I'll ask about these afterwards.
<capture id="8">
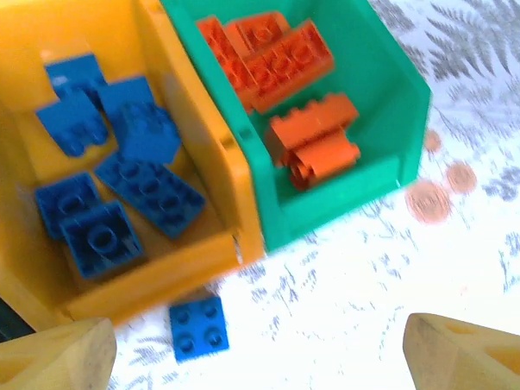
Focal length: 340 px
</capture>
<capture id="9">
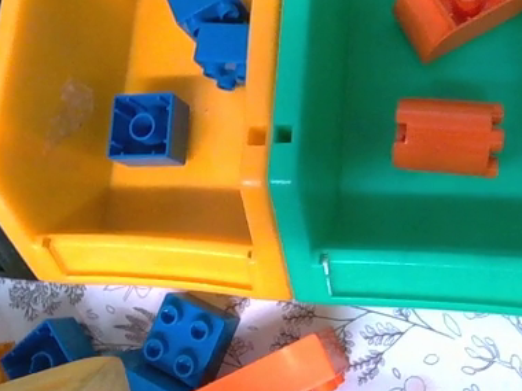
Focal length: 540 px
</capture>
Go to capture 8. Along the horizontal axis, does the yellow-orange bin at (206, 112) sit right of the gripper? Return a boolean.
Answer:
false
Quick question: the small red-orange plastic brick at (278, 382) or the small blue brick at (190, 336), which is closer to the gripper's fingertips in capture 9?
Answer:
small red-orange plastic brick
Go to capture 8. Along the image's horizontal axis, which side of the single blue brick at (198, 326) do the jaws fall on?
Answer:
right
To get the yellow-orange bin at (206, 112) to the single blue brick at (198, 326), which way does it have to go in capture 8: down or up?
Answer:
down
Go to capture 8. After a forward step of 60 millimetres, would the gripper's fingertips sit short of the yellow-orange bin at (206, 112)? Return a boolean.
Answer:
true
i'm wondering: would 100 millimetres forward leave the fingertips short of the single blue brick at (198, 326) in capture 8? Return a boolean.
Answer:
false
